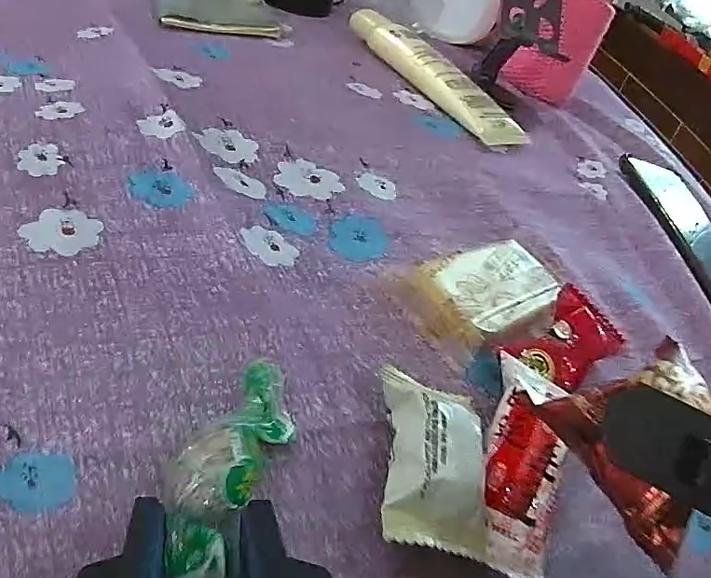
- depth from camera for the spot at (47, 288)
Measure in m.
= 0.150
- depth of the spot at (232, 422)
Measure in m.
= 0.134
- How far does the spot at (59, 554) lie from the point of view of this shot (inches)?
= 4.0
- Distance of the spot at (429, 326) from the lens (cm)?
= 19.8
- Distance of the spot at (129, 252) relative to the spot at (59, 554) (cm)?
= 9.9
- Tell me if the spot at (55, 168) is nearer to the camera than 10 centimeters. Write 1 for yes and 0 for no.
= 0
